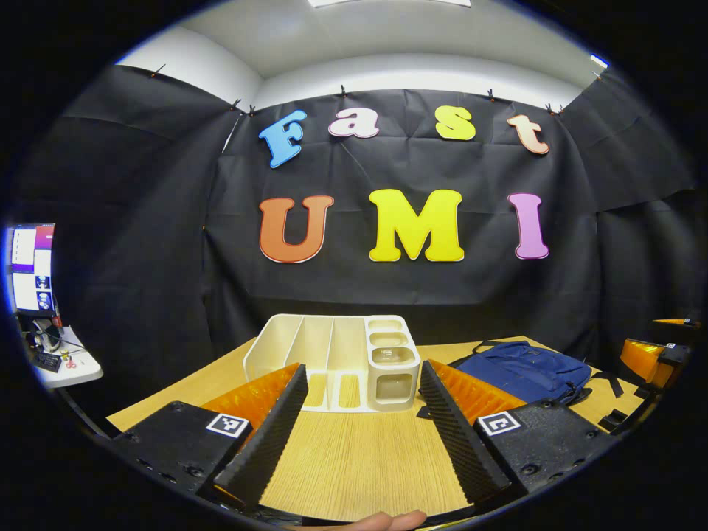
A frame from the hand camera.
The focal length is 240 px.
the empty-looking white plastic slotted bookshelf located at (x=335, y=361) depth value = 0.578m
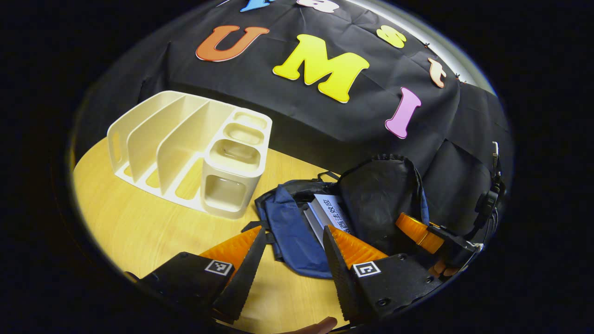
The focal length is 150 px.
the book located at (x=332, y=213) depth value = 0.320m
